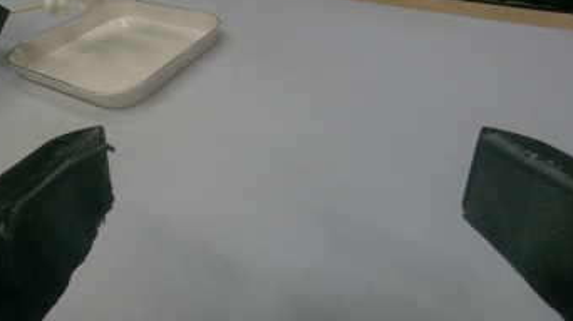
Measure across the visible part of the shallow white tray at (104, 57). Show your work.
Actual size ~ 15.7 cm
Edge pixels: (50, 87), (203, 13)
Size in pixels = sqrt((203 - 50)**2 + (87 - 13)**2) = 170 px
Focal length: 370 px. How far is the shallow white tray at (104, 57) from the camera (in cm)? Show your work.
Distance from the camera = focal length * actual size / size in pixels = 370 * 15.7 / 170 = 34.2 cm
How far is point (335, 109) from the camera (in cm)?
26.0
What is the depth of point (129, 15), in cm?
40.2
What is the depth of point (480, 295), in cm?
15.5
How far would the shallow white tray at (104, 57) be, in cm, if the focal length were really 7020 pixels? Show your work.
Distance from the camera = focal length * actual size / size in pixels = 7020 * 15.7 / 170 = 648.3 cm
